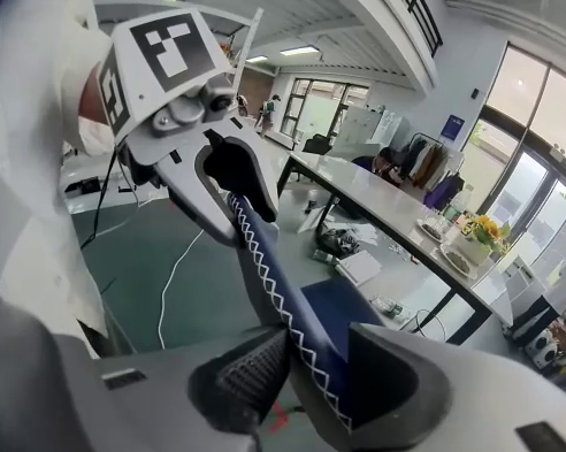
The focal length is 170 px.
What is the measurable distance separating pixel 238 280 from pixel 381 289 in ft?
3.66

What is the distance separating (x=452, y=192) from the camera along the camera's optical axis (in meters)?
2.08

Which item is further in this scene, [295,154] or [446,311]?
[446,311]

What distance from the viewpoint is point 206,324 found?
0.81 m

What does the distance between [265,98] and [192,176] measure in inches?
304.61

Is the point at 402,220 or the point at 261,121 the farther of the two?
the point at 261,121

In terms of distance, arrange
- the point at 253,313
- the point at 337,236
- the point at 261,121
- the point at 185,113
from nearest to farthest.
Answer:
the point at 185,113 → the point at 253,313 → the point at 337,236 → the point at 261,121

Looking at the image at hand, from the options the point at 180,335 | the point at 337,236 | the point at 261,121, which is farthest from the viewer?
the point at 261,121

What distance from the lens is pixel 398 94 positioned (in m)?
2.71

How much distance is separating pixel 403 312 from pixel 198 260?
1496 millimetres

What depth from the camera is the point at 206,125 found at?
0.14 metres

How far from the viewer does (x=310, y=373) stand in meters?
0.07

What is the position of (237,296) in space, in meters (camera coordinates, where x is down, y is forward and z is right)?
(0.409, 0.985, -0.278)

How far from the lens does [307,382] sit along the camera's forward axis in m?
0.07

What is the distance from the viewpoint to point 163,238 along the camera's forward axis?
1168 mm

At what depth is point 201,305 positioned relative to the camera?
0.89 meters

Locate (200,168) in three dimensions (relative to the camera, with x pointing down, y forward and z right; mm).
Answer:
(-48, 140, -69)

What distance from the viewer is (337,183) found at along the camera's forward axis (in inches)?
25.69

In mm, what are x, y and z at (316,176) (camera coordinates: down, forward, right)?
(-210, 706, 138)

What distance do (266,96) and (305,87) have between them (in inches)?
65.30

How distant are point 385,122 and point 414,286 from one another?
3.13 meters

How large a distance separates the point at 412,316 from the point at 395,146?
3376 millimetres

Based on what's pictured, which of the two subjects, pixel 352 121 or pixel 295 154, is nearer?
pixel 295 154
